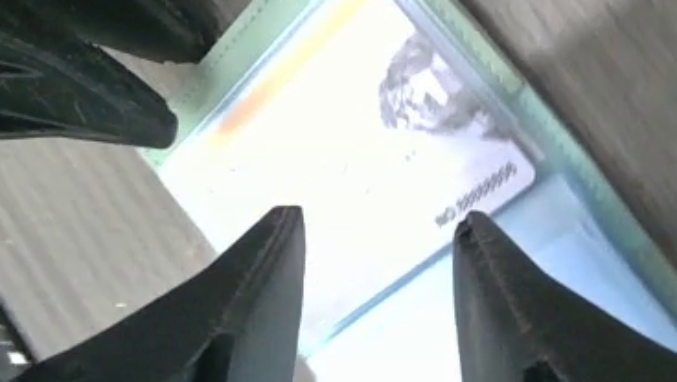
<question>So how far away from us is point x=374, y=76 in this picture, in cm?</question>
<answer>19 centimetres</answer>
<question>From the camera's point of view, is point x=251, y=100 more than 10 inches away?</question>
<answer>No</answer>
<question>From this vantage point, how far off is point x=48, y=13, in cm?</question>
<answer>17 centimetres</answer>
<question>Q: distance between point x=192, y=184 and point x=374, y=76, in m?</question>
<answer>0.07 metres</answer>
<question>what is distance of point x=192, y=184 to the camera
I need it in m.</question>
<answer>0.23 metres</answer>
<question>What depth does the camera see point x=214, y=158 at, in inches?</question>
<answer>9 inches</answer>
